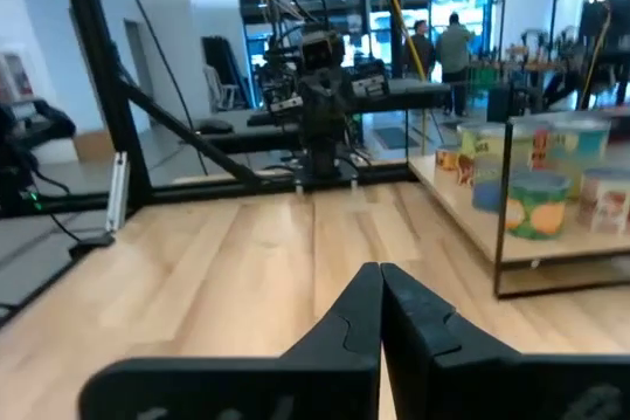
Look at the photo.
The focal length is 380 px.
From the wrist camera, does the can at x=613, y=185 show up left or right of the gripper? Answer in a sentence.
Answer: Relative to the gripper, the can at x=613, y=185 is on the right.
I need the approach-axis distance from the fingertips to the can at x=613, y=185. (Unit: cm) Answer in a sentence.
Answer: The fingertips would draw even with the can at x=613, y=185 after a forward move of 27.8 cm.
